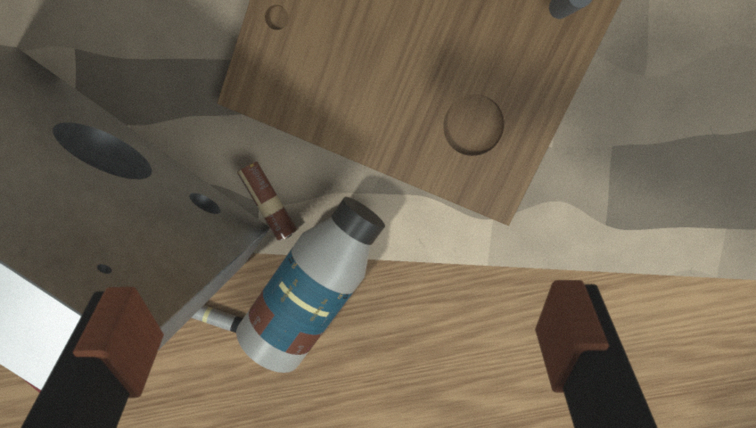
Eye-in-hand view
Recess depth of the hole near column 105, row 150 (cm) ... 2 cm
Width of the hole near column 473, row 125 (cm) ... 4 cm
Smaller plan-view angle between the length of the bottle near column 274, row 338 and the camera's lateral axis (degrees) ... 55°
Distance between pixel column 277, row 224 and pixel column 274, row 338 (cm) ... 7 cm
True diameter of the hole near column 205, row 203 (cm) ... 2 cm
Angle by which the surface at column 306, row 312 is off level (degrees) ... 13°
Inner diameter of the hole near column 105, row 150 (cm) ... 5 cm
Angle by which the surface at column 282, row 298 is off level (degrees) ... 28°
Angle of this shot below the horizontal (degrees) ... 77°
